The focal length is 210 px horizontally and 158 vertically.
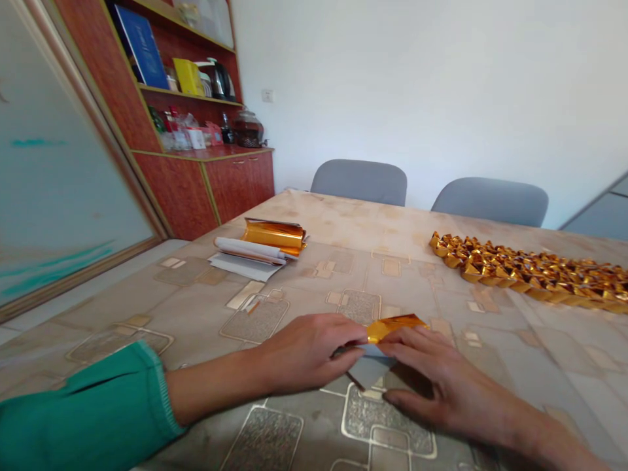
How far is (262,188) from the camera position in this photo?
5.715 feet

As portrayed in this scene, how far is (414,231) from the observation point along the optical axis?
571mm

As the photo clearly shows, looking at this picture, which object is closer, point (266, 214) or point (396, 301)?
point (396, 301)

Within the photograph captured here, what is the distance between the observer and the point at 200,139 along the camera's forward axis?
1.357 m

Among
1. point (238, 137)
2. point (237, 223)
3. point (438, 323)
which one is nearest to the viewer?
point (438, 323)

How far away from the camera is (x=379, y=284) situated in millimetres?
368

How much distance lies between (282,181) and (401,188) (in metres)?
1.308

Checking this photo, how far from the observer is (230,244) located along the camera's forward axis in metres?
0.390

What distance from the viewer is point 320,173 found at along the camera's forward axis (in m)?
0.864

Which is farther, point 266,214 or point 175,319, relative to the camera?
point 266,214

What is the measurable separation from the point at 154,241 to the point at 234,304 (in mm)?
1605

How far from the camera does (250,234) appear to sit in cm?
46.8

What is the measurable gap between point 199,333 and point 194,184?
4.061ft

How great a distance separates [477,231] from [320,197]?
55.8cm

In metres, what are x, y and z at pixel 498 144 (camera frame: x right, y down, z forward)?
(1.381, -0.905, 1.362)

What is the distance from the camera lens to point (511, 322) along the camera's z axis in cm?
29.9

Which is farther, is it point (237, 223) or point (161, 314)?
point (237, 223)

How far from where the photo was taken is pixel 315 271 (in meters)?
0.394

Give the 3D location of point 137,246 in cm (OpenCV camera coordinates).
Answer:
(-111.0, 9.6, 148.1)

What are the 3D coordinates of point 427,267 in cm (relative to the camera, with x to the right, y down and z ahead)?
(24.7, 9.2, 42.2)

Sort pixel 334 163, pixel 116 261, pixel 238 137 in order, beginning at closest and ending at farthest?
1. pixel 334 163
2. pixel 116 261
3. pixel 238 137

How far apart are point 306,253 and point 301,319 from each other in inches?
8.61

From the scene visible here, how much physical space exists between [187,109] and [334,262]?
166.8 cm
